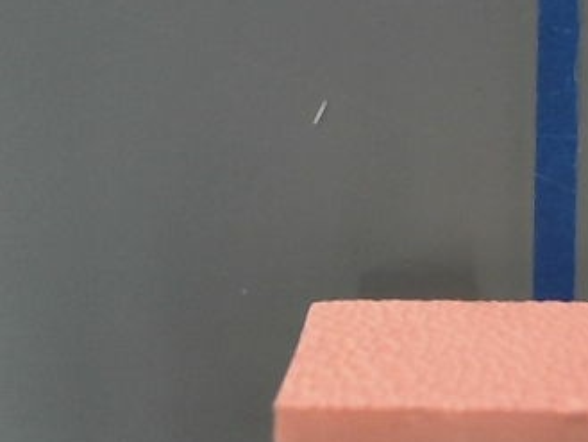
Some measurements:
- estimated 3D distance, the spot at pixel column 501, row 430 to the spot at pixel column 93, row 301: 4.5 inches
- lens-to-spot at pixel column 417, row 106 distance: 7.5 inches
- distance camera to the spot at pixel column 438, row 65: 7.5 inches
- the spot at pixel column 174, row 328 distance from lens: 7.8 inches
